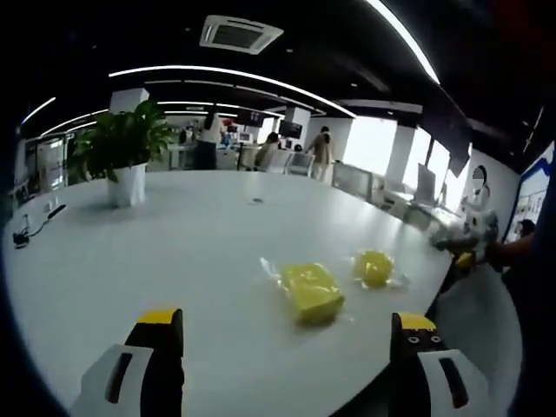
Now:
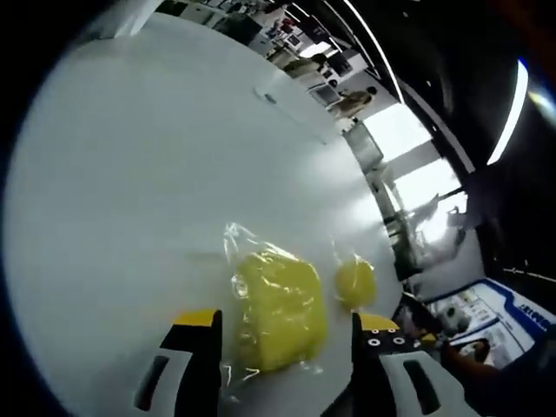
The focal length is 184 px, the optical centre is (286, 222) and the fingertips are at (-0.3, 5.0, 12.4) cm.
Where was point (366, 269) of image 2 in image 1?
[375, 254]
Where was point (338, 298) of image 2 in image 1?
[357, 279]
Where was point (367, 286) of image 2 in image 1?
[382, 263]
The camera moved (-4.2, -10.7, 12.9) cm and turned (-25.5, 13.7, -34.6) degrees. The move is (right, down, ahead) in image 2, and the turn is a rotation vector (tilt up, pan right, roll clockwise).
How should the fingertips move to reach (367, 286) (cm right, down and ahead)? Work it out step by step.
Same point in image 1: (382, 263)
Lens distortion: large, but it mostly cancels out here
With the camera's turn undone = (382, 263) rotated by (25.5, -13.7, 34.6) degrees = (318, 214)
Shift in y = 214 - 286 = -72 px
Pixels from centre = 214 - 222 = -8 px
Depth = (focal length · move down - pixels from centre · move ahead) / shift = (184 · (-10.7) - (-8) · 12.9) / (-72) = (-1968.8 - (-103.2)) / (-72) = -1865.6 / (-72) = 25.9 cm
Right of the camera ≈ 12.9 cm
Down from the camera ≈ 10.1 cm
From the fingertips = (right, down, depth) - fingertips = (12.9, 10.1, 25.9) - (-0.3, 5.0, 12.4) = (13.2, 5.1, 13.5) cm
Between the fingers? no
